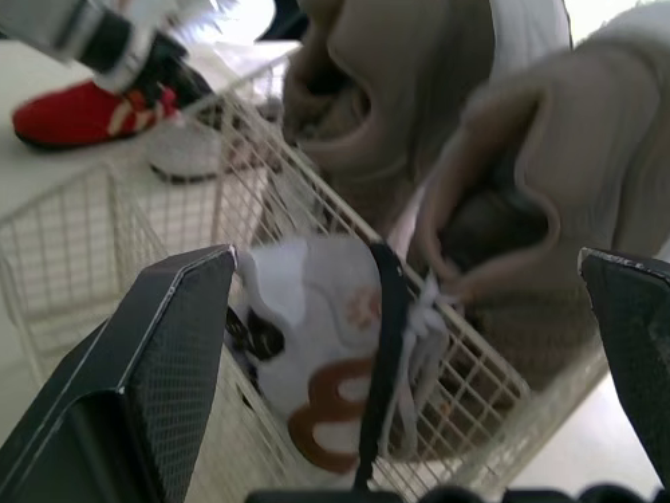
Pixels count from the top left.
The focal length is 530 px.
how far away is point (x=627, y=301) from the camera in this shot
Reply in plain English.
I'd say 81 mm.

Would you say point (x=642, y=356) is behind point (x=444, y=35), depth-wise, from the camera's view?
no

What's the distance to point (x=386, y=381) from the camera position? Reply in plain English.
That's 204 mm.

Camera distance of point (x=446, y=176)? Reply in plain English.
Approximately 195 mm.

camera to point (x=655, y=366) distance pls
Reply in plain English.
I'd say 73 mm.

